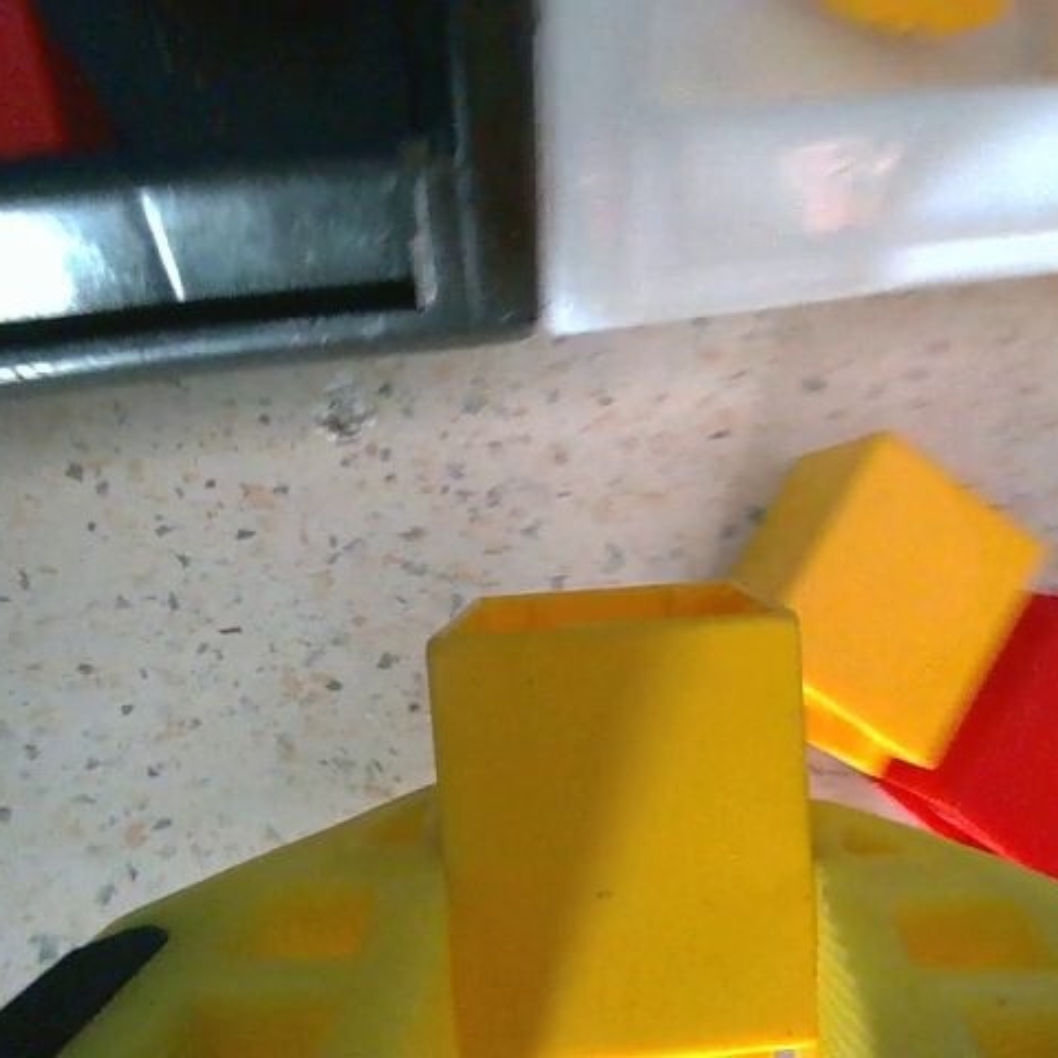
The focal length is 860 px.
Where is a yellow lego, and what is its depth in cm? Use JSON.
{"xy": [902, 574], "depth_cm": 12.3}
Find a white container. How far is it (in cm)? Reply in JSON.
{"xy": [750, 153], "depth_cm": 10.8}
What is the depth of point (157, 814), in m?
0.130
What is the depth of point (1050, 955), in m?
0.060
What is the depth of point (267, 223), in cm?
9.9
